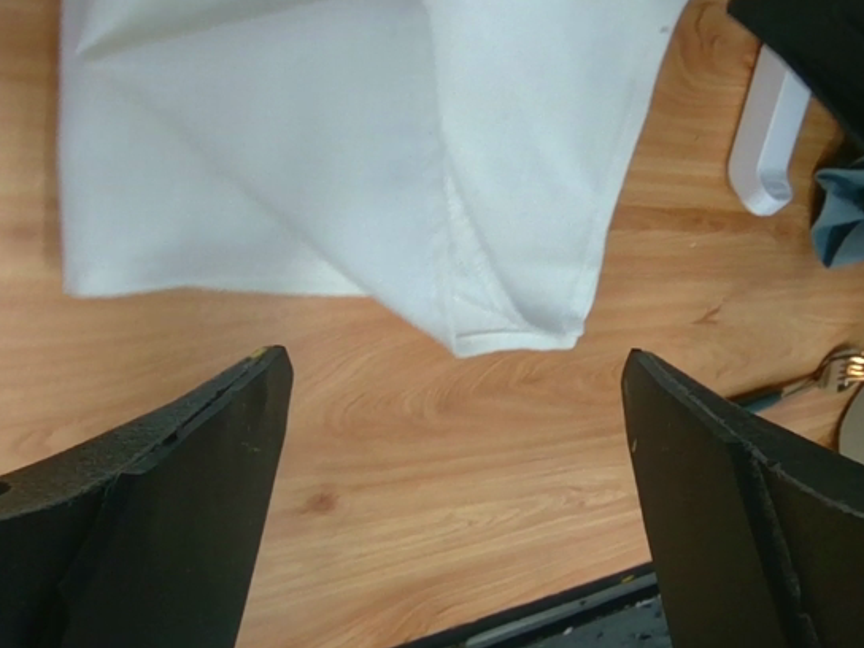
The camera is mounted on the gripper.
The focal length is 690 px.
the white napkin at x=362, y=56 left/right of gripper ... left
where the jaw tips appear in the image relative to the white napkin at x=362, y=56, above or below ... below
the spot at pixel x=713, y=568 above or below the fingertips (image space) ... below
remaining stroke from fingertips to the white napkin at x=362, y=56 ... 0.141 m
